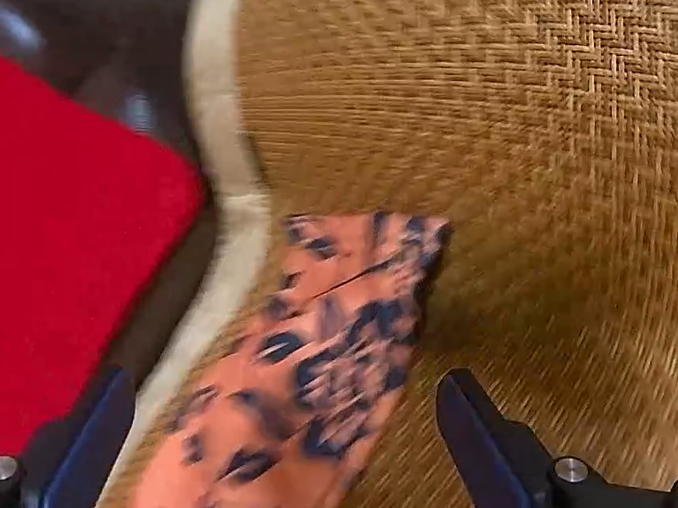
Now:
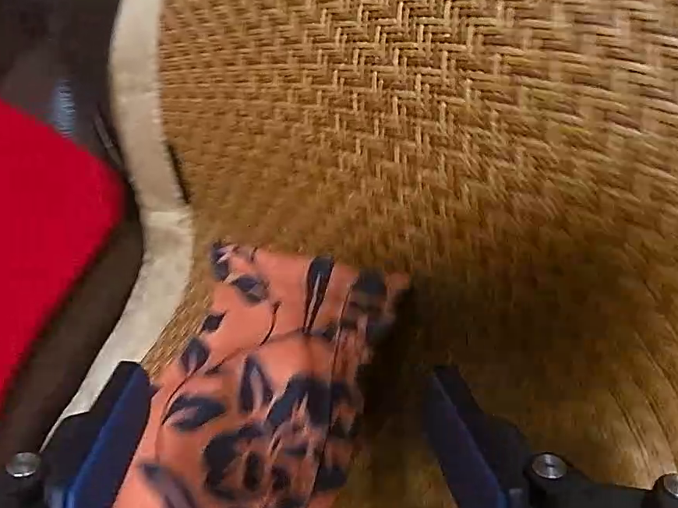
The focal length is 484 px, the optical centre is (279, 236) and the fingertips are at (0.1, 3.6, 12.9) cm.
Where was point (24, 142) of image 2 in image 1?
[102, 143]
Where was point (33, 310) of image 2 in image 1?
[119, 290]
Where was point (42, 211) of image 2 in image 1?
[128, 201]
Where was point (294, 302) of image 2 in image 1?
[359, 250]
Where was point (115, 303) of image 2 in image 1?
[192, 280]
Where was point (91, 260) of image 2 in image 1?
[175, 242]
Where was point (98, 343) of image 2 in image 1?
[177, 316]
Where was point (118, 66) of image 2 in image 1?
[194, 75]
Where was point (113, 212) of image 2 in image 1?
[193, 199]
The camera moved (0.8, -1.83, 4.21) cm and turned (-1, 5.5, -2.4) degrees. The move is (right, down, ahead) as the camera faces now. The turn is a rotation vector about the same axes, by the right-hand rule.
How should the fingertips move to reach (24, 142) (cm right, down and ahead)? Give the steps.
In image 1: (102, 143)
Lens distortion: too large to triangulate
Estimated depth ≈ 26.2 cm
Right of the camera ≈ -15.6 cm
Down from the camera ≈ -5.8 cm
Offset = (right, down, depth) − fingertips = (-15.6, -5.8, 26.2) − (0.1, 3.6, 12.9) = (-15.7, -9.4, 13.3) cm
Between the fingers? no
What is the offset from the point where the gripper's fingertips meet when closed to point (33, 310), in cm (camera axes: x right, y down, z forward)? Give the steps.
In image 1: (119, 290)
Lens distortion: too large to triangulate
Estimated depth ≈ 25.3 cm
Right of the camera ≈ -14.3 cm
Down from the camera ≈ 4.3 cm
Offset = (right, down, depth) − fingertips = (-14.3, 4.3, 25.3) − (0.1, 3.6, 12.9) = (-14.4, 0.7, 12.4) cm
Between the fingers? no
